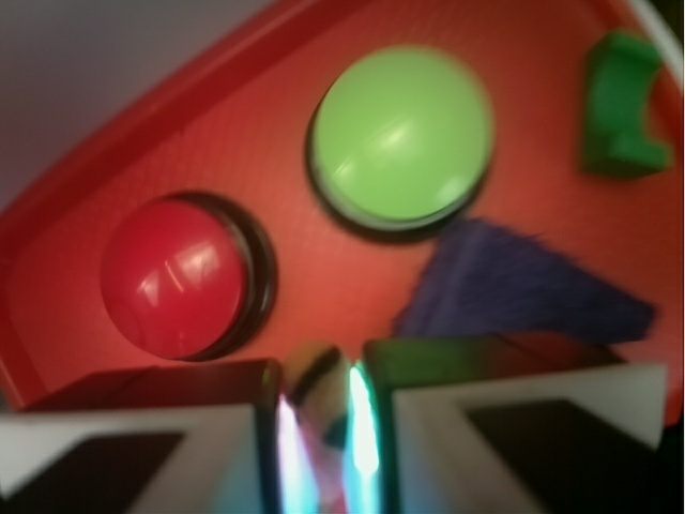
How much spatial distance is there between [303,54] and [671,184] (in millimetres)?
194

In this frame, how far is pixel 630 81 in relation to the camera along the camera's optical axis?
0.140 meters

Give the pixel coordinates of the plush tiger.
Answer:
(318, 377)

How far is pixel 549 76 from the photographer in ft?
0.525

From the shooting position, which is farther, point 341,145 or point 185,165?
point 185,165

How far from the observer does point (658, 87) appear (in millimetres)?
150

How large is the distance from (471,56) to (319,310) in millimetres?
145

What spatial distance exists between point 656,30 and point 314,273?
0.677 ft

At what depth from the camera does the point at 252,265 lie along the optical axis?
161 mm

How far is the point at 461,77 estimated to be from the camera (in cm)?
13.0

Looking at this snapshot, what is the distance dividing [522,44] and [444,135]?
0.082m

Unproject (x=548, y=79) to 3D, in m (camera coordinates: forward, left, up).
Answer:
(0.160, -0.107, 0.088)

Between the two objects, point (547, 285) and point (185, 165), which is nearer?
point (547, 285)

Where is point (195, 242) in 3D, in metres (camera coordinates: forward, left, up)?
(0.150, 0.056, 0.008)

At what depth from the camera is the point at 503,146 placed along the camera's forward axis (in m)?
0.164

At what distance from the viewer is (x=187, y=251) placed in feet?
0.492

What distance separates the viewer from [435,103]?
13.1cm
